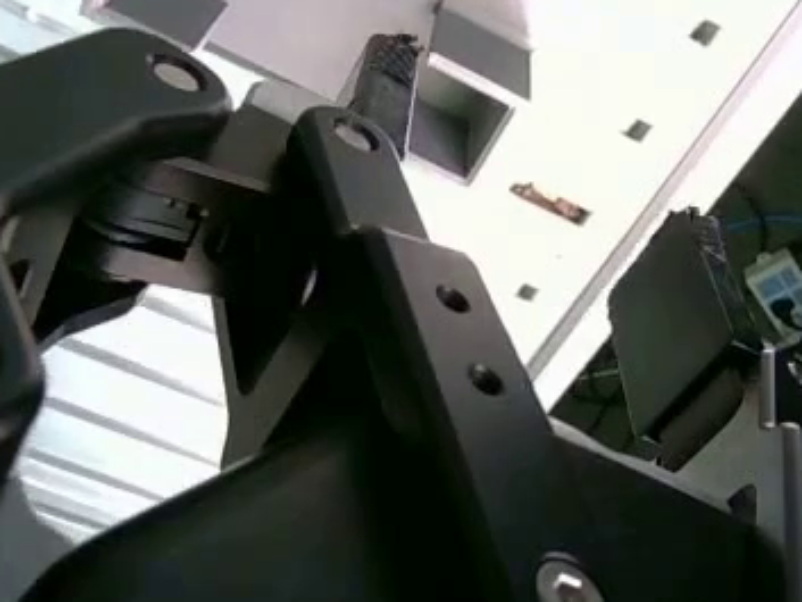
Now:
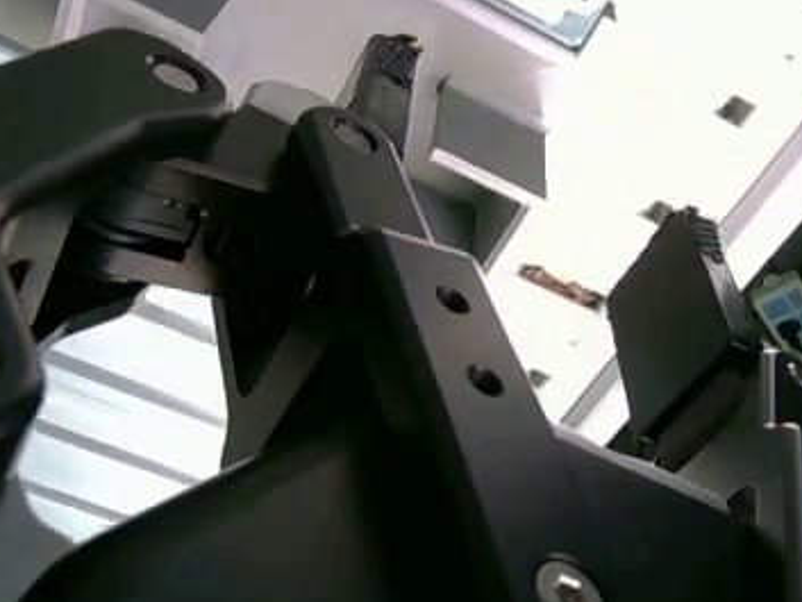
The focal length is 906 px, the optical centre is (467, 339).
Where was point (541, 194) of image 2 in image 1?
[526, 98]
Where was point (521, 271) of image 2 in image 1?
[511, 189]
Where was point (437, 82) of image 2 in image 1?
[433, 5]
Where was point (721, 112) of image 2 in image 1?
[693, 35]
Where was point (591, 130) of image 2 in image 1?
[573, 49]
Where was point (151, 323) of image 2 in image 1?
hidden
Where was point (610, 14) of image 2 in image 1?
out of view
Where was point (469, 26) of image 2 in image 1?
out of view
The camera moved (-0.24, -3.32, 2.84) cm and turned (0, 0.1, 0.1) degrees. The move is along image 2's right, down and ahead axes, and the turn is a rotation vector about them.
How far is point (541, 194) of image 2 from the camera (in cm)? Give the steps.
Same point in image 1: (526, 98)
Lens distortion: small
Corrected for the turn = (526, 98) rotated by (0, -0.1, -0.1) degrees = (524, 98)
Disparity in y = 98 - 194 = -96 px
Pixels from centre = 98 - 339 = -241 px
Depth = (focal length · move down - pixels from centre · move ahead) / disparity = (906 · (-3.32) - (-241) · 2.84) / (-96) = (-3007.92 - (-684.44)) / (-96) = -2323.48 / (-96) = 24.2 cm
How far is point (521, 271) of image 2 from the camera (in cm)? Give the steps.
Same point in image 1: (511, 189)
Lens distortion: small
Corrected for the turn = (511, 189) rotated by (0, -0.1, -0.1) degrees = (509, 189)
Disparity in y = 189 - 271 = -82 px
Pixels from centre = 189 - 339 = -150 px
Depth = (focal length · move down - pixels from centre · move ahead) / disparity = (906 · (-3.32) - (-150) · 2.84) / (-82) = (-3007.92 - (-426)) / (-82) = -2581.92 / (-82) = 31.5 cm
